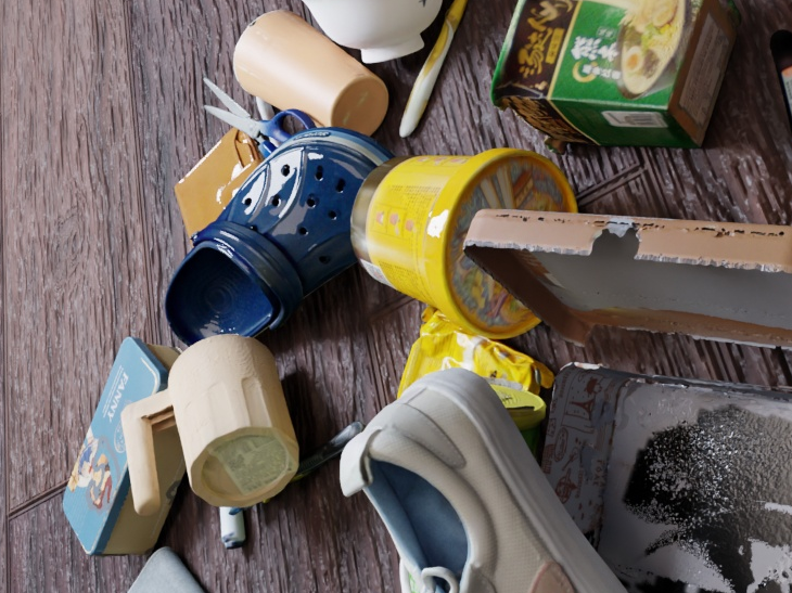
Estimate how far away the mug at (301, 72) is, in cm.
80.9
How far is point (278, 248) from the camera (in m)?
0.709
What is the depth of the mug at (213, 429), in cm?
73.8
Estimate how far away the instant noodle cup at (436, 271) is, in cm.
65.2
